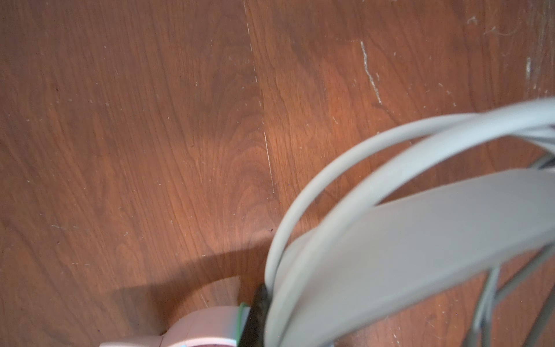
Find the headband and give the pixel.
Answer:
(420, 240)

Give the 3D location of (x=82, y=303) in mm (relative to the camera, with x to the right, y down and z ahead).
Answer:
(-188, 114, 193)

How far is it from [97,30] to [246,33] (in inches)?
4.83

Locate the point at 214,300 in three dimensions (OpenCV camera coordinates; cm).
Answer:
(-5.9, 11.3, 19.6)

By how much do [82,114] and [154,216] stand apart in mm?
102

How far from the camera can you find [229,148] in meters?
0.177

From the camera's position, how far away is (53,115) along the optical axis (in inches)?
6.64

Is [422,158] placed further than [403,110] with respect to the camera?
No

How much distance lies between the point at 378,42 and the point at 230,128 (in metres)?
0.146

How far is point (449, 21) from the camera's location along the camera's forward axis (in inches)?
6.60

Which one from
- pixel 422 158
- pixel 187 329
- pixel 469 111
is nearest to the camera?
pixel 422 158

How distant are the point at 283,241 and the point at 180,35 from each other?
7.01 inches

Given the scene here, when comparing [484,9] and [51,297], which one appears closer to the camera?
[484,9]

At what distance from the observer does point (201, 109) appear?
171mm

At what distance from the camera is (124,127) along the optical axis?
0.563 feet

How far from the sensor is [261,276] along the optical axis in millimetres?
194

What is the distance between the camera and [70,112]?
6.64 inches

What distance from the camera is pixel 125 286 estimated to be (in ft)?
0.628
